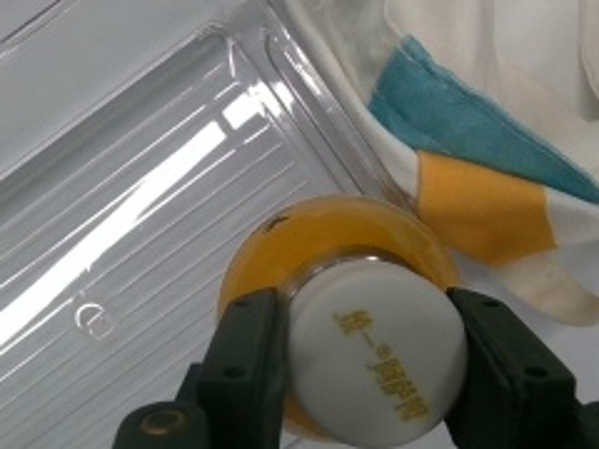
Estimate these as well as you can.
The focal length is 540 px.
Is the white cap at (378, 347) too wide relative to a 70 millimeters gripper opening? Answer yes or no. no
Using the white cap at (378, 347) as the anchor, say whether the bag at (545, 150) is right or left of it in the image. right
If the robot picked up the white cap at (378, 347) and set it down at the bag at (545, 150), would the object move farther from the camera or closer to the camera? farther
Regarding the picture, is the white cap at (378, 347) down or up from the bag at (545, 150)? down
